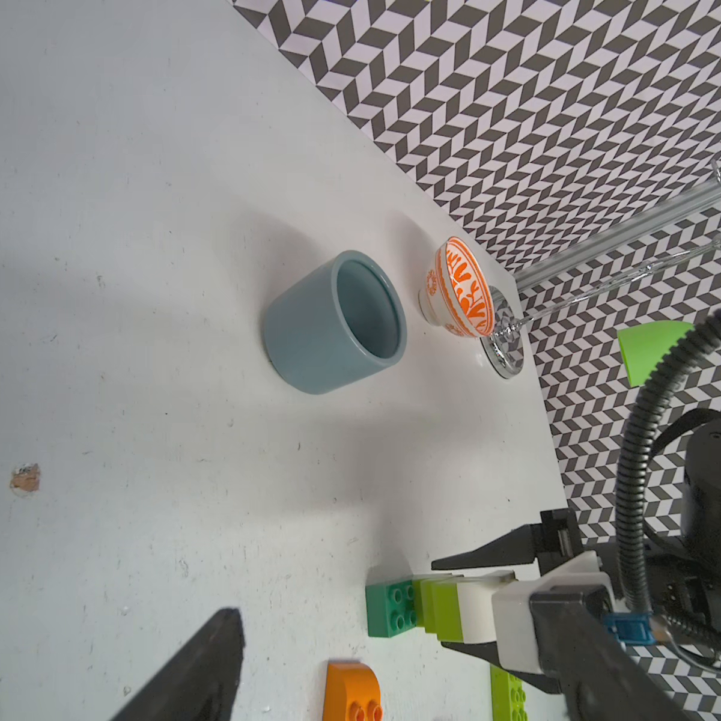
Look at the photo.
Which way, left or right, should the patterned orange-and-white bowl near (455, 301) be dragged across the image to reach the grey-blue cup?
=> left
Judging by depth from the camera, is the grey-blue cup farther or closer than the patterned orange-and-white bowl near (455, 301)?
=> closer
